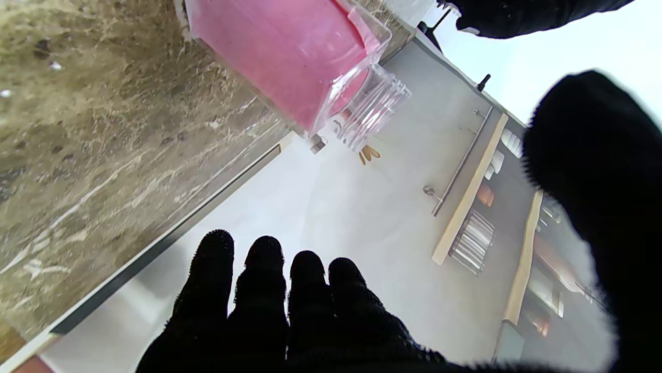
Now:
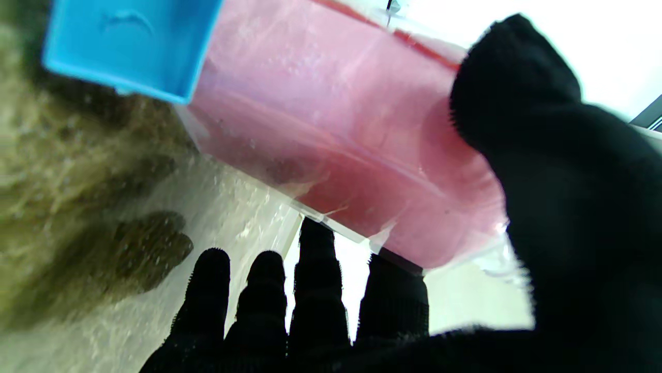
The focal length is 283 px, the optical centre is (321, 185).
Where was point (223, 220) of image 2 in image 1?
[196, 103]
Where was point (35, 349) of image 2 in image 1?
[70, 106]
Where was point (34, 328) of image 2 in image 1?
[73, 93]
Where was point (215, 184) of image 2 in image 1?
[196, 73]
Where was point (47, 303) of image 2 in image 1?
[83, 85]
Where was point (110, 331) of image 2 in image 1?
[105, 125]
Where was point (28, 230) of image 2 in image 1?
[88, 43]
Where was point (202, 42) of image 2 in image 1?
out of view
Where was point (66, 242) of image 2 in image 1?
[101, 58]
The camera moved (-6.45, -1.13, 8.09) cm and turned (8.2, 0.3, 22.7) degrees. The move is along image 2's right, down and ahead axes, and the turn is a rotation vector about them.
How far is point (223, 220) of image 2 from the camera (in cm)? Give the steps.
Same point in image 1: (196, 103)
Lens distortion: small
Corrected for the turn = (196, 103) rotated by (-8.2, -0.3, -22.7) degrees = (183, 198)
Parallax in x = 183 - 223 = -40 px
Pixels from centre = 183 - 321 = -138 px
Depth = (focal length * move right - pixels from centre * move ahead) / parallax = (283 * (-6.45) - (-138) * 8.09) / (-40) = (-1825.35 - (-1116.42)) / (-40) = -708.93 / (-40) = 17.7 cm
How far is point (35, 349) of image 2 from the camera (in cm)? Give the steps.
Same point in image 1: (70, 106)
Lens distortion: too large to triangulate
Depth by eye ≈ 7.9 cm
